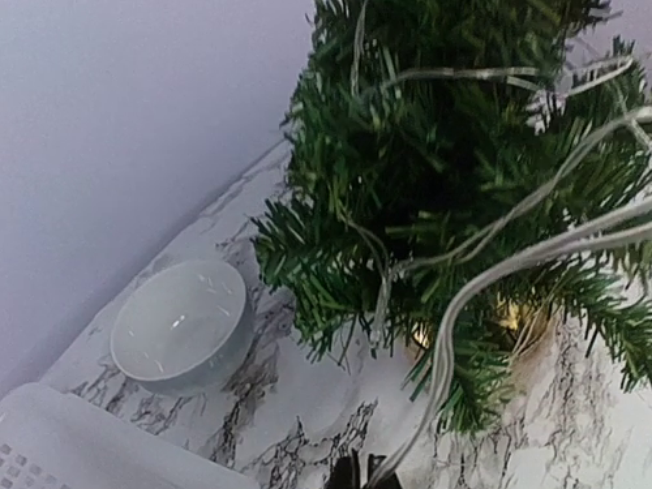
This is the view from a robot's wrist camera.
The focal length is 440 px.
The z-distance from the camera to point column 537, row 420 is 253 millimetres.
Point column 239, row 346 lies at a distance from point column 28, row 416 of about 161 millimetres.
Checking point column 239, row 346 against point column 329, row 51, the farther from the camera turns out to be point column 239, row 346.
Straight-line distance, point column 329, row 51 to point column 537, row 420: 255 millimetres.
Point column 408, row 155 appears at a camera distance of 136 millimetres.
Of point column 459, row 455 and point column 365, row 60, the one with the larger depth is point column 459, row 455.
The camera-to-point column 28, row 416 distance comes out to 233 millimetres.
